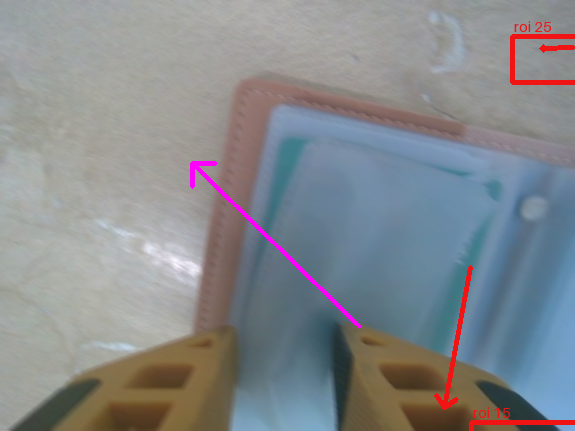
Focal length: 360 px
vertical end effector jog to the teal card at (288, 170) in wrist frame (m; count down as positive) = -0.039
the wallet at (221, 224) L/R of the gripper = left
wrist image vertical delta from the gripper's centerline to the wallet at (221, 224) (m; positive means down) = -0.023
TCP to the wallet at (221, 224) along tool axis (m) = 0.022
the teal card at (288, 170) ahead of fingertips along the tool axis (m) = 0.023
